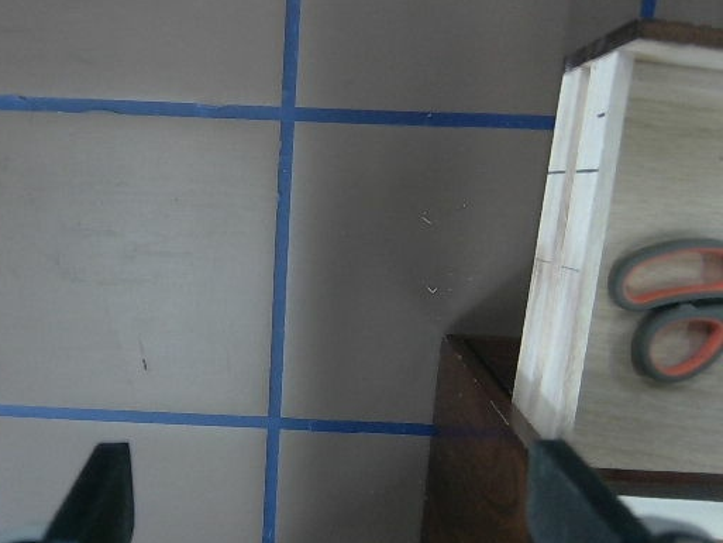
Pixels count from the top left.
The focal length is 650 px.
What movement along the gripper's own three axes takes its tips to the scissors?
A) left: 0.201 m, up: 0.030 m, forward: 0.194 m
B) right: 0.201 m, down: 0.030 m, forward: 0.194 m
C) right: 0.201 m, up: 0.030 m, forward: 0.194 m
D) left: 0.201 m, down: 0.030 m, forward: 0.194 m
C
